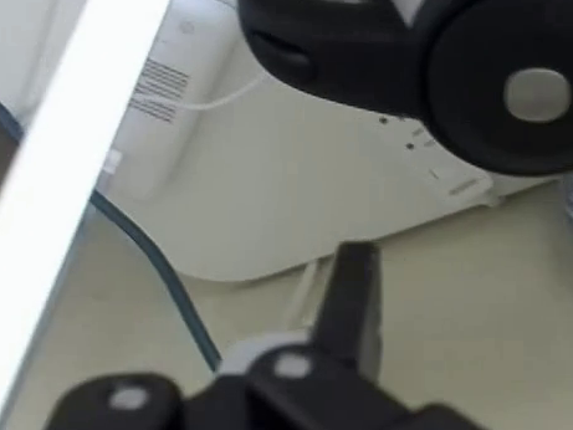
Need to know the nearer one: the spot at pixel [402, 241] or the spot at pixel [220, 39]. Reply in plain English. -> Pretty sure it's the spot at pixel [220, 39].
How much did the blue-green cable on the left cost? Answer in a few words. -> Can't tell from the photo
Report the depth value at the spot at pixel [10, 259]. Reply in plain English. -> I'd estimate 41.2 centimetres.
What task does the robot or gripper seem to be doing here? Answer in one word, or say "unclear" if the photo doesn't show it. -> Unclear
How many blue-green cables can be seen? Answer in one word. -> One
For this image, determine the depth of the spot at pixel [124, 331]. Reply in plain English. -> About 83.3 centimetres from the camera.
